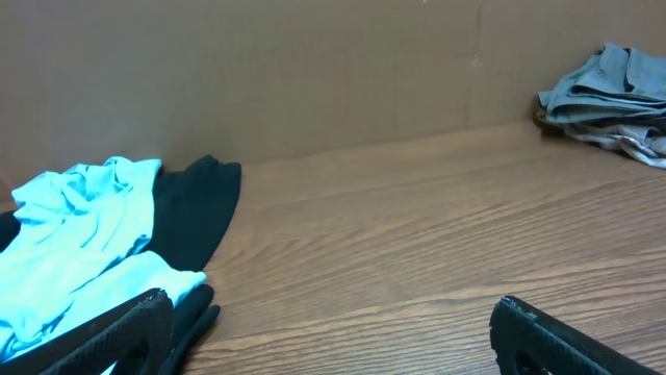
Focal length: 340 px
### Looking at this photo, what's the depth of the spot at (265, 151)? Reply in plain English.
The estimated depth of the spot at (265, 151) from the camera is 60.6 cm.

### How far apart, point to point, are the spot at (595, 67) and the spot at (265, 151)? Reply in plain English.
distance from the spot at (595, 67) to the spot at (265, 151) is roughly 59.4 cm

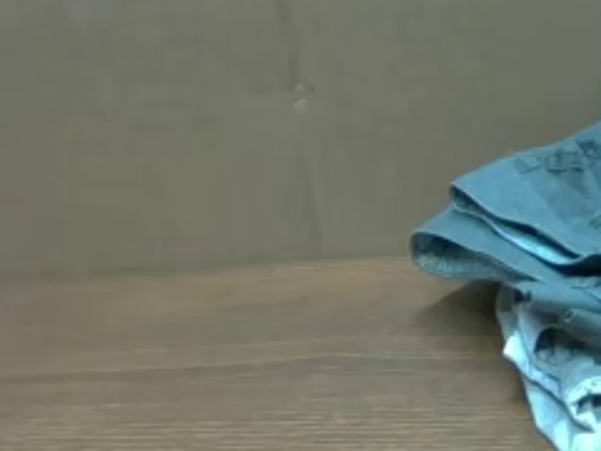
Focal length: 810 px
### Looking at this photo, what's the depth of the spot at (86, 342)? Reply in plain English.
The estimated depth of the spot at (86, 342) from the camera is 57.2 cm.

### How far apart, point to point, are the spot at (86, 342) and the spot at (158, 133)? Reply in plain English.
distance from the spot at (86, 342) to the spot at (158, 133) is roughly 16.6 cm

